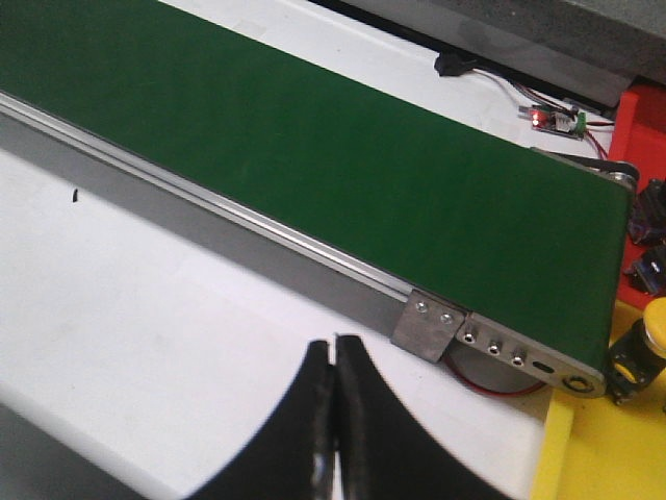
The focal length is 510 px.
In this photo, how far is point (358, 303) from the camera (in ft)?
1.189

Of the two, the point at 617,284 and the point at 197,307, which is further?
the point at 197,307

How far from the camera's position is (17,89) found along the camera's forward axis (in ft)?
1.156

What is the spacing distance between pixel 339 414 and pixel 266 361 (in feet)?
0.824

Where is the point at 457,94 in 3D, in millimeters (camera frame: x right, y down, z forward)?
(127, -143, 512)

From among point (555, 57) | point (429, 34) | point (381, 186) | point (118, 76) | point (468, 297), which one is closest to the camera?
point (468, 297)

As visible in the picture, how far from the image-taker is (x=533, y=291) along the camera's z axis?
30.1cm

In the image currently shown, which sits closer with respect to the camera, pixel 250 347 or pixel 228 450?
pixel 228 450

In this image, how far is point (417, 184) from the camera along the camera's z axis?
340 millimetres

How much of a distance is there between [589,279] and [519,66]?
298mm

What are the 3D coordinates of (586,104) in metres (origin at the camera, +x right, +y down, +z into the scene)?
(0.258, -0.134, 0.520)

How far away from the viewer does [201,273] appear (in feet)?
1.193

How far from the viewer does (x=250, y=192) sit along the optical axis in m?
0.321

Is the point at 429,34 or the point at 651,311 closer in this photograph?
the point at 651,311

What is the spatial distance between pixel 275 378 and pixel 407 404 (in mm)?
85

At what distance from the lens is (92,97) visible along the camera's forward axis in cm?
35.5

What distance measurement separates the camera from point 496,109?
504 millimetres

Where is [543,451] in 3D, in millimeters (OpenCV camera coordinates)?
(119, 119, 288)

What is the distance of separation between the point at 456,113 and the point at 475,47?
0.091 meters

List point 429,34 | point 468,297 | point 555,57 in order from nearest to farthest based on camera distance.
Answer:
point 468,297
point 555,57
point 429,34

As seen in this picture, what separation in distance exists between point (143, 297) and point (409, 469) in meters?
0.314

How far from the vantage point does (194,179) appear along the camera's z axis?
32.2 centimetres

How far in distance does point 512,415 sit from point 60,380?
280 mm
